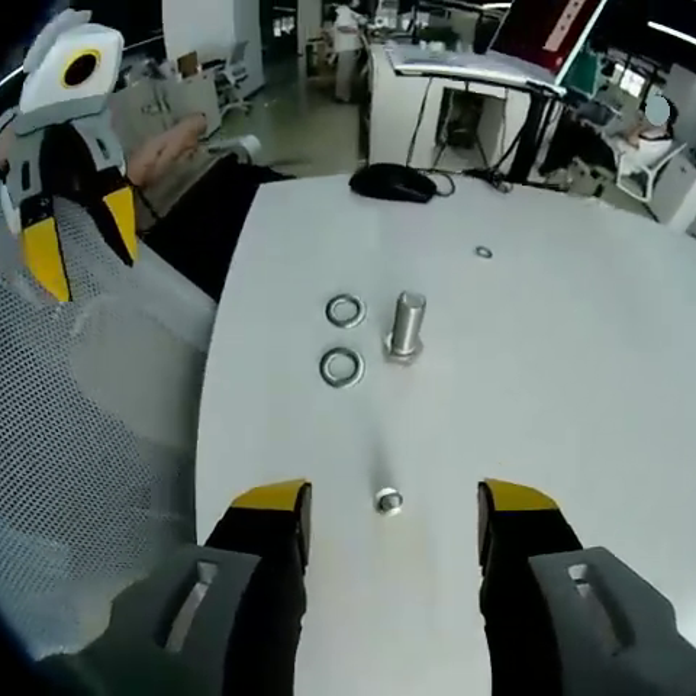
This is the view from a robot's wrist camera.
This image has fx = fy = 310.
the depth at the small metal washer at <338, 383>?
roughly 24.1cm
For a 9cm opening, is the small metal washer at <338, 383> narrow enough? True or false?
true
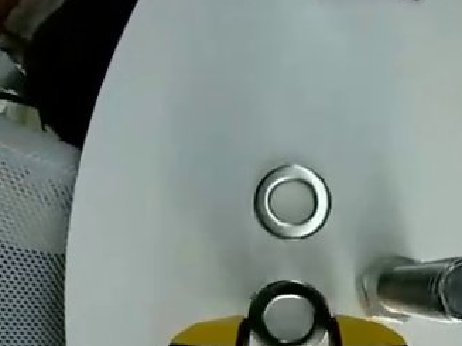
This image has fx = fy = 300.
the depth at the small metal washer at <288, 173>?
roughly 14.6cm
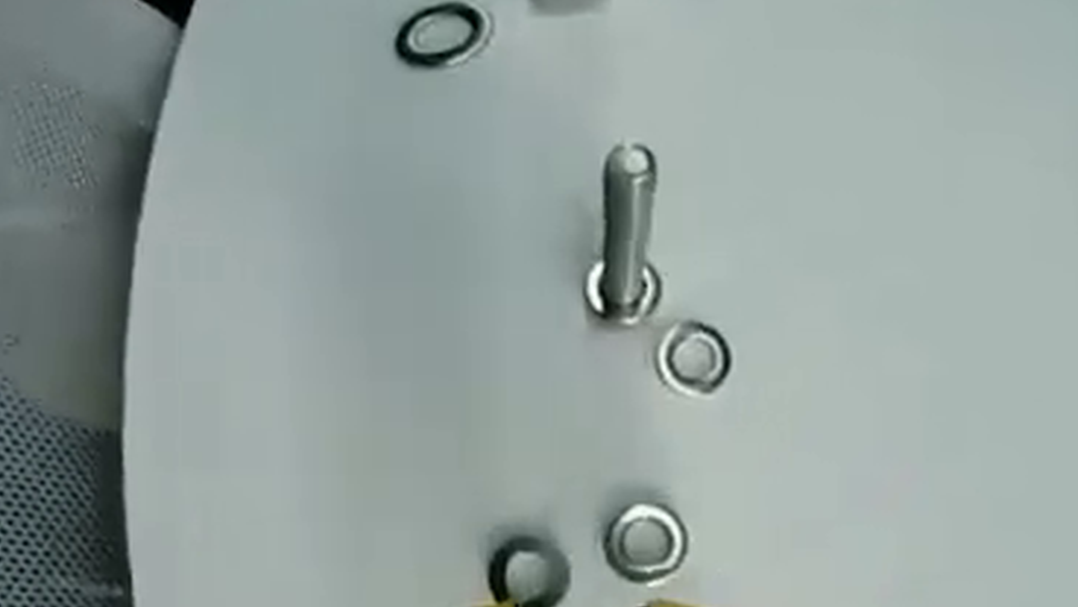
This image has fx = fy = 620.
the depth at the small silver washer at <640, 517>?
roughly 14.1cm
